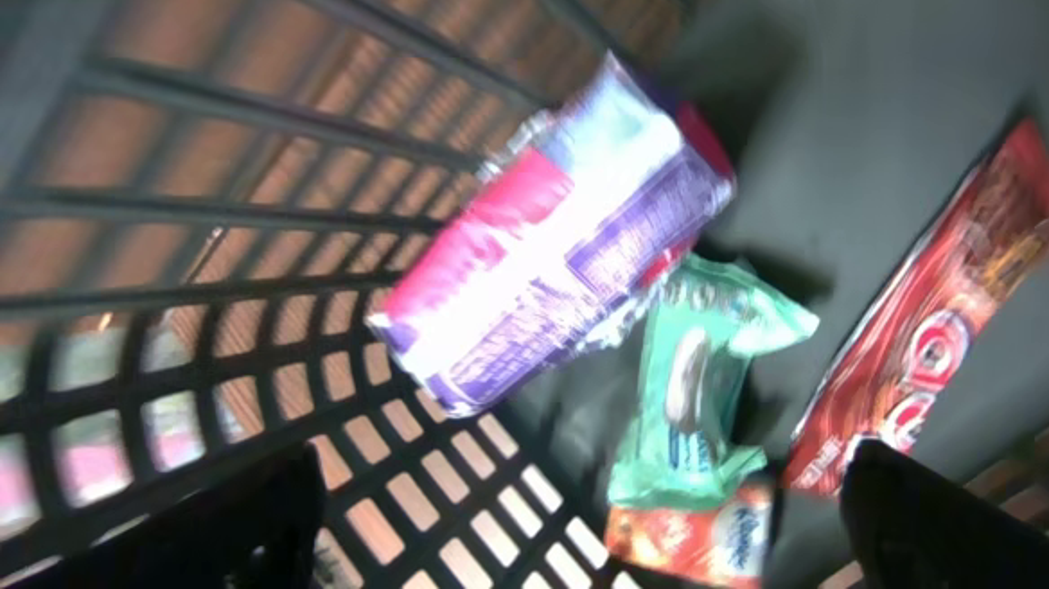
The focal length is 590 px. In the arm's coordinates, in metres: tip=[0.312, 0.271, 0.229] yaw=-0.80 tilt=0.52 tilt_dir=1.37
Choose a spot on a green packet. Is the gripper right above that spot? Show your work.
Green packet: at (724, 320)
Going straight down, the gripper lands at: (696, 331)
Gap right in the image ~ 0.012 m
Gap up in the image ~ 0.005 m
Image right, in the arm's axes = (cos(yaw), sin(yaw)) = (cos(-0.80), sin(-0.80)) = (0.697, -0.717)
Image up, in the arm's axes = (-sin(yaw), cos(yaw)) = (0.717, 0.697)
Move = gap right * image right + gap up * image up = 0.012 * (0.697, -0.717) + 0.005 * (0.717, 0.697) = (0.012, -0.005) m
Target = tip + move = (0.312, 0.271) + (0.012, -0.005) = (0.324, 0.266) m
Distance to move = sqrt(0.012**2 + (-0.005)**2) = 0.013 m
Lined up (within 0.02 m)? 0.013 < 0.02, so yes
